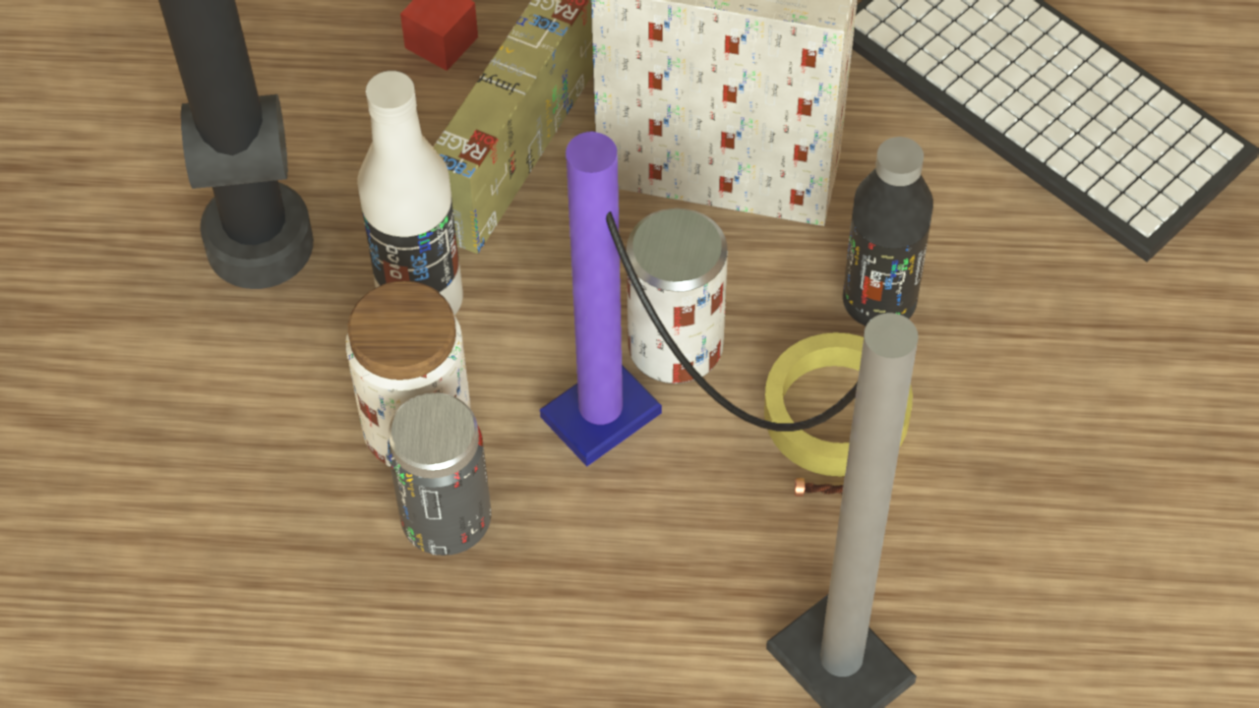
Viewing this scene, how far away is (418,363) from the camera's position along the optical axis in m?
1.511

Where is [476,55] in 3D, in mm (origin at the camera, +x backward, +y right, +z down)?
(-1812, -115, -225)

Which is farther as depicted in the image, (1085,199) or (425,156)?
(1085,199)

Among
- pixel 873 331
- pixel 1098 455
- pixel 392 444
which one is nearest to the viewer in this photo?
pixel 873 331

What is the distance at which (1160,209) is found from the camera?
67.30 inches

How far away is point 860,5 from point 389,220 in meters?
0.450

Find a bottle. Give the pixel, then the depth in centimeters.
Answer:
[406,196], 155.4 centimeters

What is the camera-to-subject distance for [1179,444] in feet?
5.333

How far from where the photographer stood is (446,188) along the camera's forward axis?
157.4cm

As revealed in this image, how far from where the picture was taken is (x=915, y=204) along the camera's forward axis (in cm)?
157.1

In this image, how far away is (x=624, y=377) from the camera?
64.58 inches

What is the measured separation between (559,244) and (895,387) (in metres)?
0.534

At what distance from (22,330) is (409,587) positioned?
13.62 inches

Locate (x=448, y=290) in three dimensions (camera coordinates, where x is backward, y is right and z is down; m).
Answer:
(-1.656, -0.125, -0.044)

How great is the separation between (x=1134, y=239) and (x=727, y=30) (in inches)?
13.64

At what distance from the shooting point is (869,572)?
55.23 inches

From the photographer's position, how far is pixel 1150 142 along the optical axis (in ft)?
5.714

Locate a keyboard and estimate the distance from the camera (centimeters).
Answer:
[1059, 109], 175.8 centimeters

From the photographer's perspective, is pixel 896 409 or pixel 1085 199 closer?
pixel 896 409
